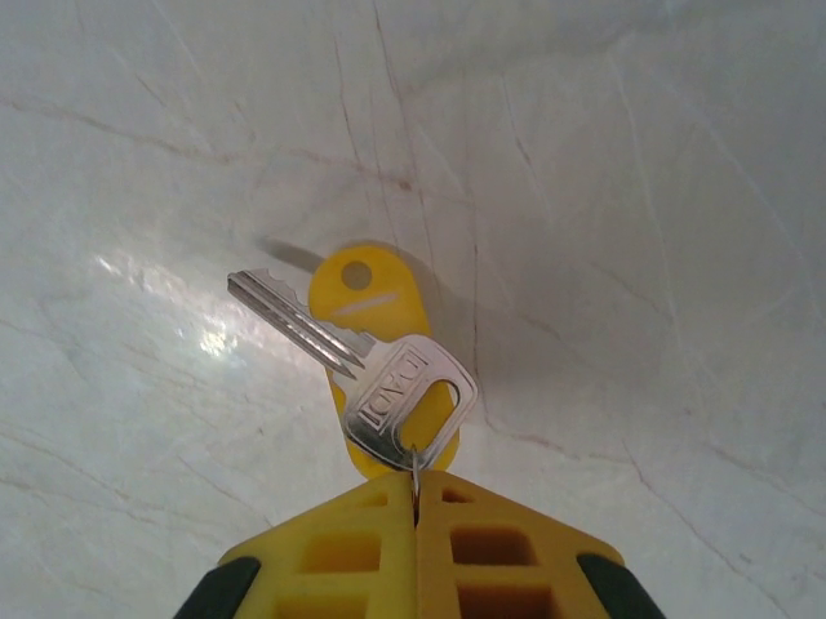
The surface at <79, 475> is 0.0 cm above the countertop.
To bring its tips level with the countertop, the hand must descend 2.8 cm.
